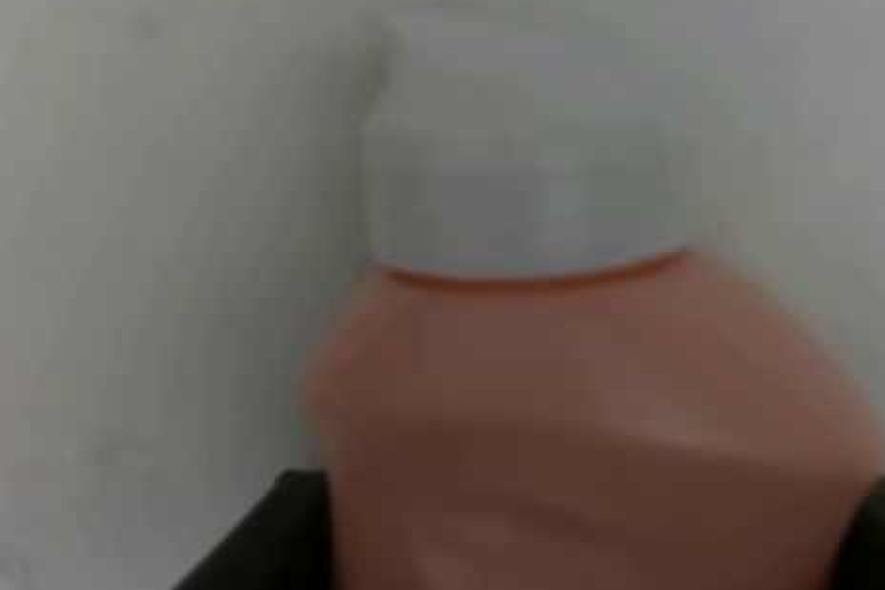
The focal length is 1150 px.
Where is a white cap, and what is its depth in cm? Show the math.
Pixel: (515, 165)
Opposite edges: (529, 27), (529, 277)
Apparent size = 277 - 27 = 250 px
Actual size ≈ 2.5 cm
Distance = focal length × actual size / apparent size = 1150 × 2.5 / 250 = 11.5 cm
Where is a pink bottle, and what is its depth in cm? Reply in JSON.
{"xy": [584, 472], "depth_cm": 10.0}
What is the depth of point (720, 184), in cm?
11.6
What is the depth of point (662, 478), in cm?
10.0
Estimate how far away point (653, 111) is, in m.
0.115
